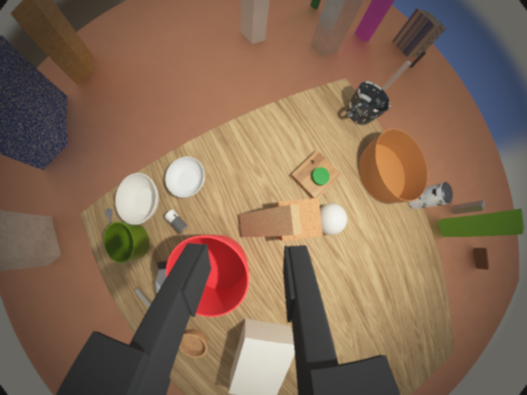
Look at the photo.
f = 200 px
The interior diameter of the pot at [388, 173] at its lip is 174 mm.
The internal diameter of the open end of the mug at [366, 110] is 92 mm.
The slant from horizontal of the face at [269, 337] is 89°.
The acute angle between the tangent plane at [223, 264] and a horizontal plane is 0°.
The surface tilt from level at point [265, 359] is 0°.
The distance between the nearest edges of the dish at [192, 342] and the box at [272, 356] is 66 mm.
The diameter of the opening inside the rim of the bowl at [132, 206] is 106 mm.
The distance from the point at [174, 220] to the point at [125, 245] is 157 mm.
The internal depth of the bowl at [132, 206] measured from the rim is 48 mm.
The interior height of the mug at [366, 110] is 86 mm.
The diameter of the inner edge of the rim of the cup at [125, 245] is 81 mm.
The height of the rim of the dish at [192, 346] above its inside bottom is 23 mm.
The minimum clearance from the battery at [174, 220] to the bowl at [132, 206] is 23 mm.
